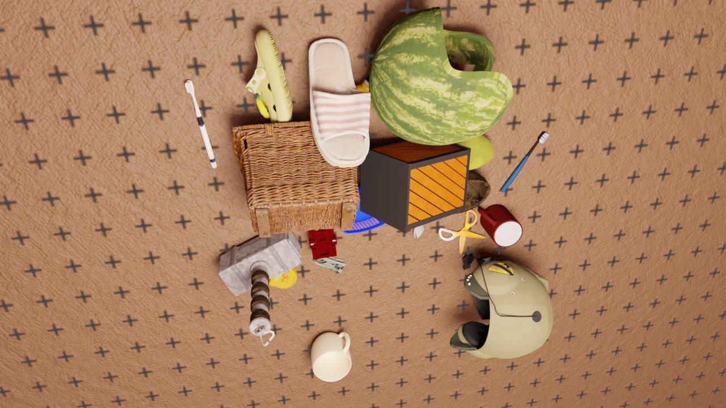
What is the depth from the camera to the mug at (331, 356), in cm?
131.8
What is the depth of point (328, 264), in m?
1.230
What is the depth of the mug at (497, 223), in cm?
123.2
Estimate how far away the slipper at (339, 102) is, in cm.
97.1
